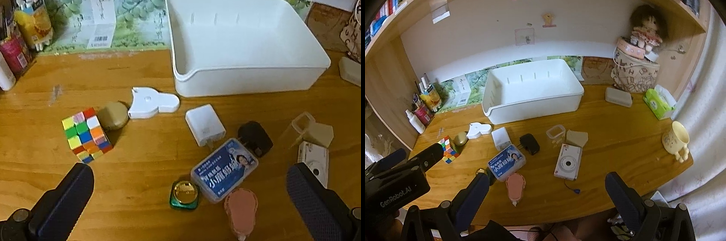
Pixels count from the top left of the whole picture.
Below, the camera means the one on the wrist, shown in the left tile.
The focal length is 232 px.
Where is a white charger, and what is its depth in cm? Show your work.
Location: (205, 125)
Opposite edges: (196, 107), (214, 141)
Apparent span = √((214 − 196)² + (141 − 107)²) = 38 px
Real span ≈ 6.2 cm
Distance from the camera = focal length × real span ÷ apparent span = 232 × 6.2 ÷ 38 = 37.9 cm
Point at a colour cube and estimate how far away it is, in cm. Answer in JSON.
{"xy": [87, 135], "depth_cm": 29.9}
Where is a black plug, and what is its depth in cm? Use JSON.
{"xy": [256, 138], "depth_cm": 35.2}
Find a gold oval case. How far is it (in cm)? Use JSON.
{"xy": [113, 114], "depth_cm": 36.4}
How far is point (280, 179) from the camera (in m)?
0.336
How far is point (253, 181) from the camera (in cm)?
33.2
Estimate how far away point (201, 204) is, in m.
0.307
